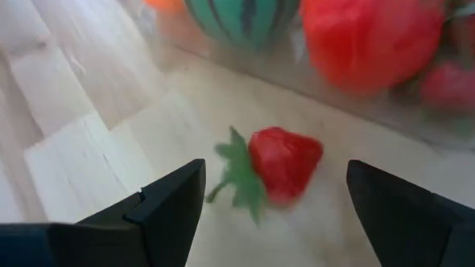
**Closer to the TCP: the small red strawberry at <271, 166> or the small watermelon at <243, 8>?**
the small red strawberry

